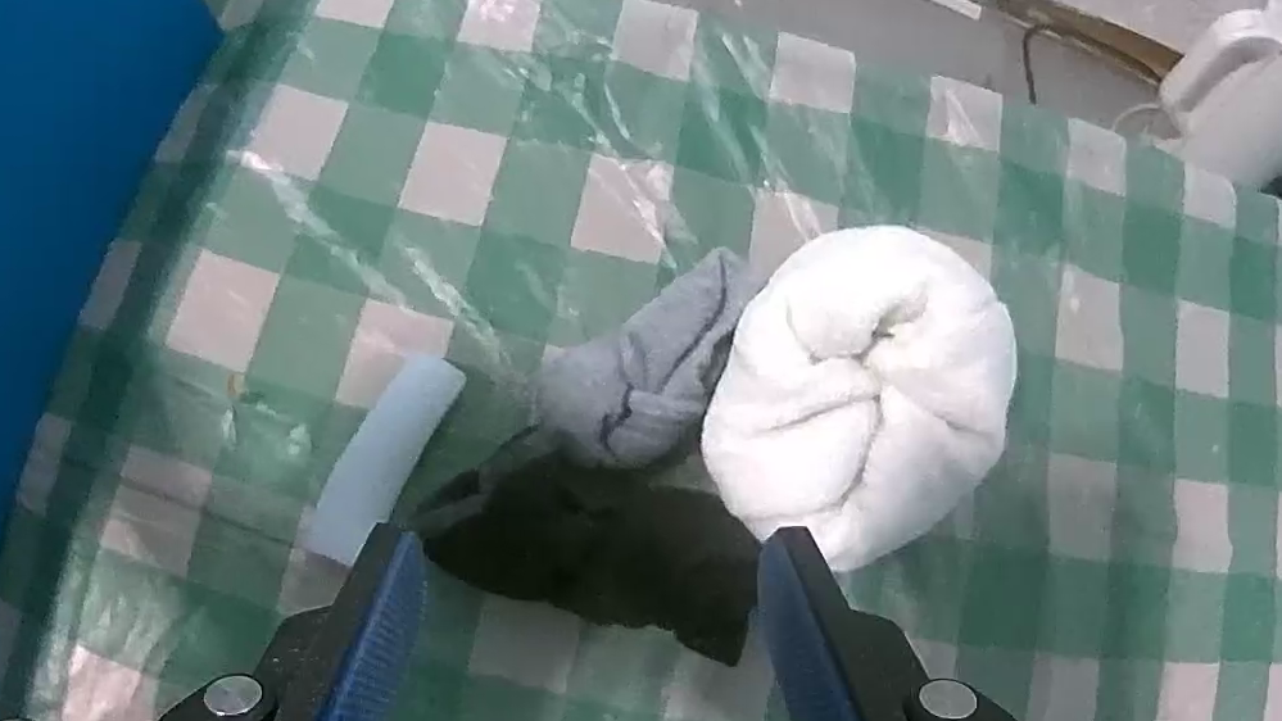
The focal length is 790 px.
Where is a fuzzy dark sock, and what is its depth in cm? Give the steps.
Pixel: (605, 545)
Edges: (571, 611), (614, 469)
Span in pixels = sqrt((614 - 571)^2 + (611 - 469)^2) = 148 px
Real span: about 4.1 cm
Distance from the camera = focal length * real span / span in pixels = 790 * 4.1 / 148 = 21.9 cm
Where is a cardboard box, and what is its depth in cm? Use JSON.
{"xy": [27, 12], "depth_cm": 18.2}
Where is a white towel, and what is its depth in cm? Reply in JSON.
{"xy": [854, 424], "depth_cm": 19.1}
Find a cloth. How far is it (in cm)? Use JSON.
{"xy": [625, 400], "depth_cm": 21.1}
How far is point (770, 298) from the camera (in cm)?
19.5
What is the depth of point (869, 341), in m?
0.188
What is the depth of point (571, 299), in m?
0.252
